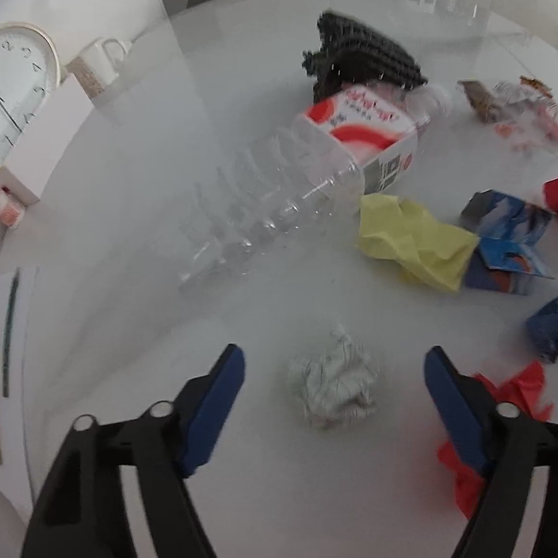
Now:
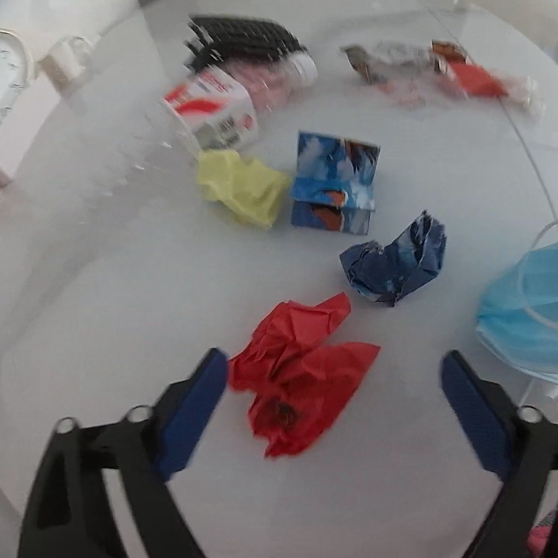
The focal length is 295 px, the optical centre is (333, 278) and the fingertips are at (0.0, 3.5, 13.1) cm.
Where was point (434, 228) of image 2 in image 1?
out of view
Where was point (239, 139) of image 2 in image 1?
[393, 181]
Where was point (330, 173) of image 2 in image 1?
[506, 234]
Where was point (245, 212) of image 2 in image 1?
[432, 275]
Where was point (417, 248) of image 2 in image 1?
out of view
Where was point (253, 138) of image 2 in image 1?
[399, 178]
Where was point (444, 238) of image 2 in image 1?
out of view
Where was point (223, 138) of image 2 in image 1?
[384, 179]
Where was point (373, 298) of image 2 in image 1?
[546, 360]
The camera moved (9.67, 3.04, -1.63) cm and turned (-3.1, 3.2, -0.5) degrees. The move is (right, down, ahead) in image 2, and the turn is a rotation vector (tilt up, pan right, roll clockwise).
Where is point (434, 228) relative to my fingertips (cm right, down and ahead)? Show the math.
Match in image 1: out of view, so can't triangulate
Estimated depth ≈ 15.3 cm
Right of the camera ≈ 5.5 cm
Down from the camera ≈ -2.7 cm
From the fingertips = (right, down, depth) - fingertips = (5.5, -2.7, 15.3) - (0.0, 3.5, 13.1) = (5.5, -6.2, 2.2) cm
Is that point where the fingertips would close? no
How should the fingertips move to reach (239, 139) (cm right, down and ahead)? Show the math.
Match in image 1: (393, 181)
Lens distortion: too large to triangulate
Estimated depth ≈ 19.1 cm
Right of the camera ≈ -6.8 cm
Down from the camera ≈ -10.2 cm
From the fingertips = (right, down, depth) - fingertips = (-6.8, -10.2, 19.1) - (0.0, 3.5, 13.1) = (-6.8, -13.7, 6.0) cm
Is that point where the fingertips would close? no
